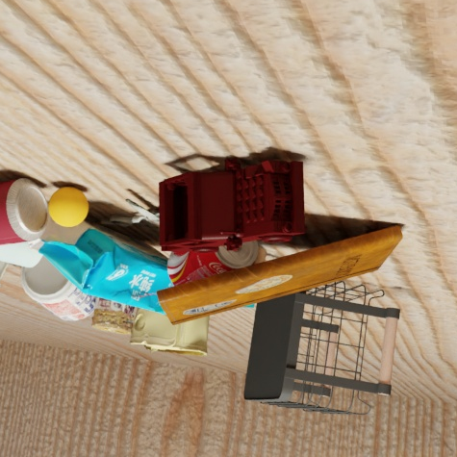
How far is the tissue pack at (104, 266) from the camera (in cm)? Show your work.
Edge pixels: (42, 241), (171, 285)
Actual size ≈ 15.5 cm
Apparent size = sqrt((171 - 42)^2 + (285 - 241)^2) = 136 px
Focal length ≈ 880 px
Depth = focal length * actual size / apparent size = 880 * 15.5 / 136 = 100.3 cm
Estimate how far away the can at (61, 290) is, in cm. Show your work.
Edge pixels: (24, 268), (87, 318)
Actual size ≈ 10.8 cm
Apparent size = sqrt((87 - 24)^2 + (318 - 268)^2) = 80 px
Depth = focal length * actual size / apparent size = 880 * 10.8 / 80 = 118.8 cm
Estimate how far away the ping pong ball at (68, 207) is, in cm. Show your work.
Edge pixels: (47, 206), (89, 206)
Actual size ≈ 4.2 cm
Apparent size = 89 - 47 = 42 px
Depth = focal length * actual size / apparent size = 880 * 4.2 / 42 = 88.0 cm
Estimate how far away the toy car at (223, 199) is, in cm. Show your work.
Edge pixels: (158, 208), (303, 198)
Actual size ≈ 12.1 cm
Apparent size = sqrt((303 - 158)^2 + (208 - 198)^2) = 145 px
Depth = focal length * actual size / apparent size = 880 * 12.1 / 145 = 73.4 cm
